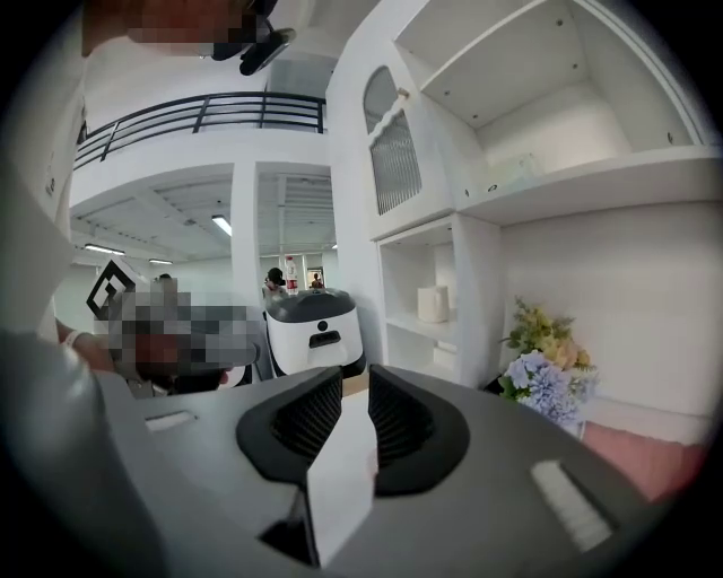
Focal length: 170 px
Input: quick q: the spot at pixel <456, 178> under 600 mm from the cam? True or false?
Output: true
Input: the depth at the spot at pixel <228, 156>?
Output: approximately 112.4 cm
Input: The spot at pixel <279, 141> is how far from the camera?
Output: approximately 130.3 cm
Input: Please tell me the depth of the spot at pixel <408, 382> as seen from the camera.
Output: approximately 8.0 cm
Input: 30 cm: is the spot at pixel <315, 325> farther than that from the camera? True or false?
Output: true
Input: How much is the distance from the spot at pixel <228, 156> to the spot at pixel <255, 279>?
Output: approximately 122.8 cm
